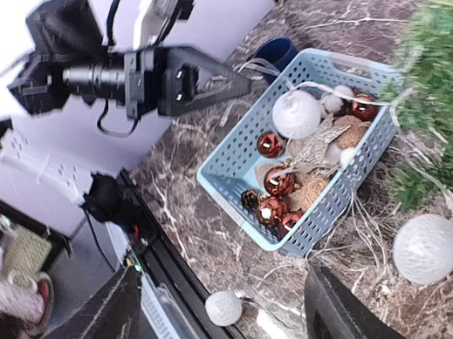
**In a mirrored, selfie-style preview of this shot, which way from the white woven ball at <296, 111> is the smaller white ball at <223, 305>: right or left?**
right

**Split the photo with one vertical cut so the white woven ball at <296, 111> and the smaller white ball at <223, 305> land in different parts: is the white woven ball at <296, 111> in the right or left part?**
right

